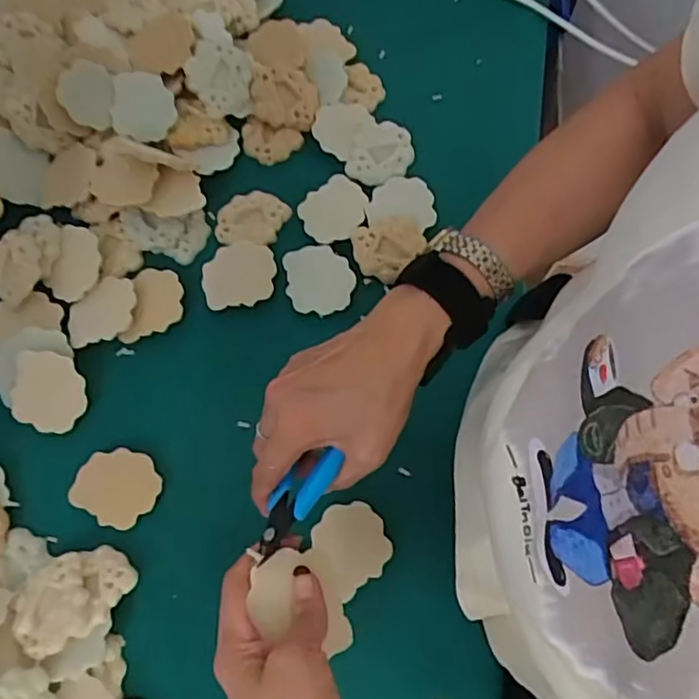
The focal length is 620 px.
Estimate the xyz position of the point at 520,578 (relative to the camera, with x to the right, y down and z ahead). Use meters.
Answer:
(0.077, 0.103, 0.277)

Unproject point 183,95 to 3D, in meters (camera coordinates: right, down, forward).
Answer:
(-0.151, -0.232, 0.562)

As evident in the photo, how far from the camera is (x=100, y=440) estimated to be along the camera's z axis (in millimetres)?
486

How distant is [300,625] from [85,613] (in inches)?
7.66

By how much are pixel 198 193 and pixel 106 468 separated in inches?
9.35

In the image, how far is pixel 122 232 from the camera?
0.537 metres

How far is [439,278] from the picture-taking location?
0.346 m

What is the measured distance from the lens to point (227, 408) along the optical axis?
1.633 feet

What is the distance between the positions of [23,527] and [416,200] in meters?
0.412

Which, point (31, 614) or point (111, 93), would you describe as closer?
point (31, 614)

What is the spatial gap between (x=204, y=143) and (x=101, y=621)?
397 millimetres

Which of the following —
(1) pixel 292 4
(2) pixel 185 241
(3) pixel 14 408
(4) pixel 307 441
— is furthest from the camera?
(1) pixel 292 4

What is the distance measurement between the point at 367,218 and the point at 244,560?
306 mm

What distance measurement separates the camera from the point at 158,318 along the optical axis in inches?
20.05

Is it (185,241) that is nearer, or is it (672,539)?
(672,539)

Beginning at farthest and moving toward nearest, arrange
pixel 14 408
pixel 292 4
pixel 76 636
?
pixel 292 4, pixel 14 408, pixel 76 636

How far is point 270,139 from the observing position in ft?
1.848

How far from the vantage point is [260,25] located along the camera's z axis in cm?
57.6

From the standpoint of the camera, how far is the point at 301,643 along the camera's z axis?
1.012 feet

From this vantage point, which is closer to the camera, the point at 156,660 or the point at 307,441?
the point at 307,441

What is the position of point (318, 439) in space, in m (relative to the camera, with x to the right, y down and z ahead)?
(-0.017, 0.050, 0.344)

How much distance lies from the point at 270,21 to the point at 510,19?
0.773 ft

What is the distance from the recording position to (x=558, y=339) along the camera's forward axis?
255 mm
